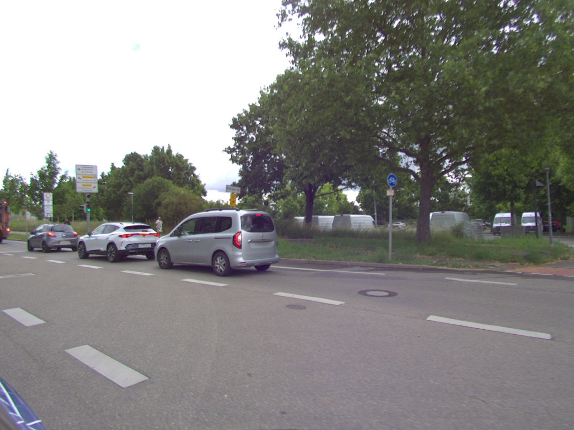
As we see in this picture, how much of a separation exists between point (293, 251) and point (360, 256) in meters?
2.94

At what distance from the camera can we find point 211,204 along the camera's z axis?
106 feet

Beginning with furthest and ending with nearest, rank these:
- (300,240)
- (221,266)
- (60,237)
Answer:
(60,237)
(300,240)
(221,266)

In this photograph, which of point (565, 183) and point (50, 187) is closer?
point (50, 187)

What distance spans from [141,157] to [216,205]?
1741 centimetres

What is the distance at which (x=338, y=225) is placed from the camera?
99.1 feet

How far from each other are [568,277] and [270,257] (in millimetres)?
7712

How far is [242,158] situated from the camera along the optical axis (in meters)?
25.1

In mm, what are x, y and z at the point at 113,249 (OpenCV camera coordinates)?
(-6510, 1273, 13496)

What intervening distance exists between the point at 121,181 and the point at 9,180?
46.5ft

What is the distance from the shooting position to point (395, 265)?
11.2 meters

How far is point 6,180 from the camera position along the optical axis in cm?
4274

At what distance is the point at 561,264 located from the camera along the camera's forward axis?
11.2 metres

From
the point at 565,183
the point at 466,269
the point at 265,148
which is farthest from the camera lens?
the point at 565,183

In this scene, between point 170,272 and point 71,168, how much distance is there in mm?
22010

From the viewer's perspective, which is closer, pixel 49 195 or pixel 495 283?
pixel 495 283

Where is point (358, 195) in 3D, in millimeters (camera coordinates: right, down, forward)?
(11513, -2976, 57352)

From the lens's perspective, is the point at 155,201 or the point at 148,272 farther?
the point at 155,201

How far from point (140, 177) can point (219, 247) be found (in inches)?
1324

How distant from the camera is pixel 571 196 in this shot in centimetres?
4238

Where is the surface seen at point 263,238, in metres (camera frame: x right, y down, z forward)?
(-0.66, 0.64, 9.99)

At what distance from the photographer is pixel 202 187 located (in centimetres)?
4317

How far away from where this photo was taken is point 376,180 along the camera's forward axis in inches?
982
